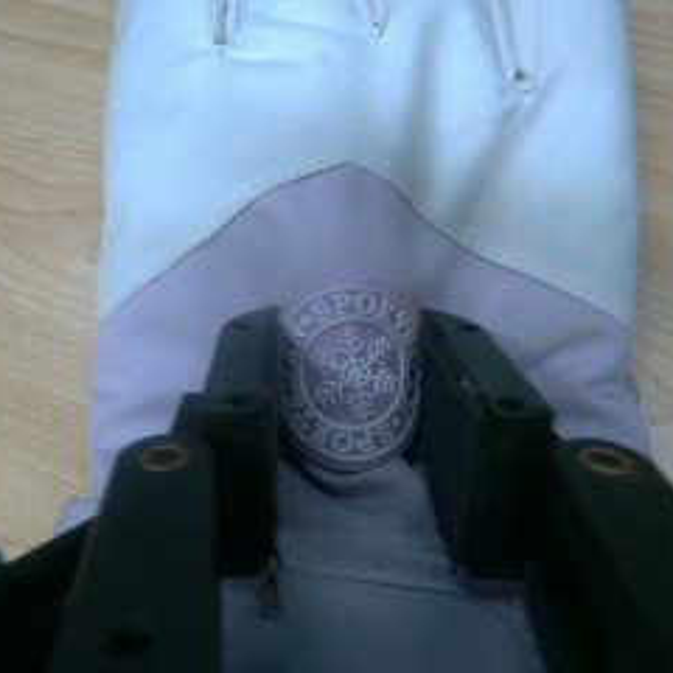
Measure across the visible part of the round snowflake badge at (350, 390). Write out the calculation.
Physical size: about 2.8 cm
Endpoints: (350, 287), (350, 472)
Apparent size = 472 - 287 = 185 px
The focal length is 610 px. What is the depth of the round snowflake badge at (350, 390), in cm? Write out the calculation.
Depth = focal length * physical size / apparent size = 610 * 2.8 / 185 = 9.2 cm
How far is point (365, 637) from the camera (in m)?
0.08
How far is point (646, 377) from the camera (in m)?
0.12
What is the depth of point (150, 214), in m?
0.10
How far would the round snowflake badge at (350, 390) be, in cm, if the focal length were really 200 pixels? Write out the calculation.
Depth = focal length * physical size / apparent size = 200 * 2.8 / 185 = 3.0 cm
